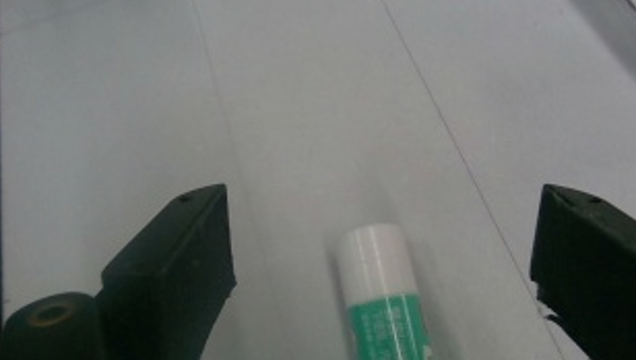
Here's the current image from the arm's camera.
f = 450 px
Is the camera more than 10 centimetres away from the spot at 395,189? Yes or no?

Yes

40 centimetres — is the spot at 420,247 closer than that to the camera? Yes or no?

Yes

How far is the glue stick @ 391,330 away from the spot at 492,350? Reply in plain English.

Estimated: 4.6 centimetres.

